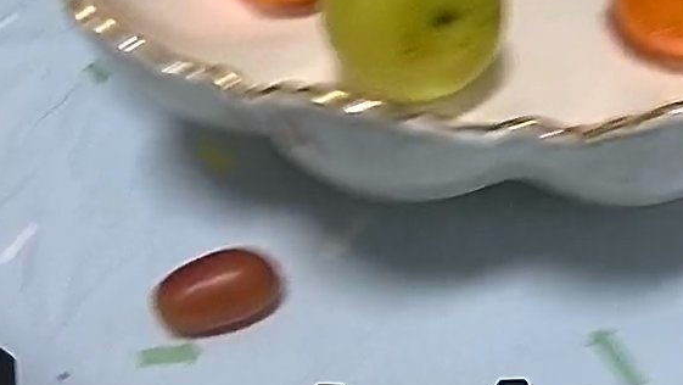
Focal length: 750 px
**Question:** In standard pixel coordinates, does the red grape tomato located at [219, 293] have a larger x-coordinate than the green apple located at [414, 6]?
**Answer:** No

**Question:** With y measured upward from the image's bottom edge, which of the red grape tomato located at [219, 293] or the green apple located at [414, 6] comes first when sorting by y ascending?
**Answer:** The red grape tomato

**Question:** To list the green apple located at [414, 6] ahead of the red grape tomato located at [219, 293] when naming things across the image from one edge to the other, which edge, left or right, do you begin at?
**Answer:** Right

